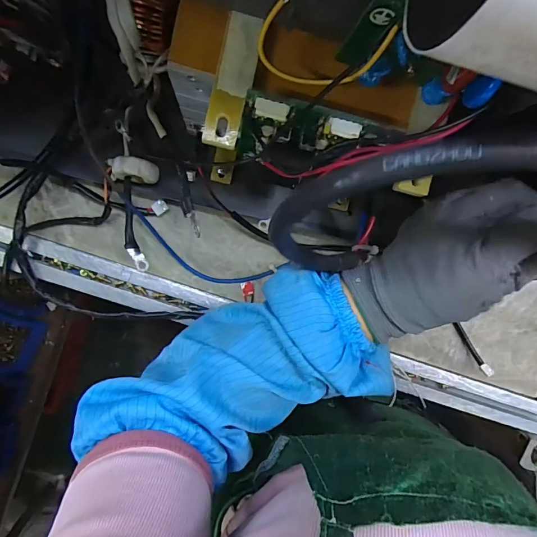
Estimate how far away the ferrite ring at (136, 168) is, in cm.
36.6
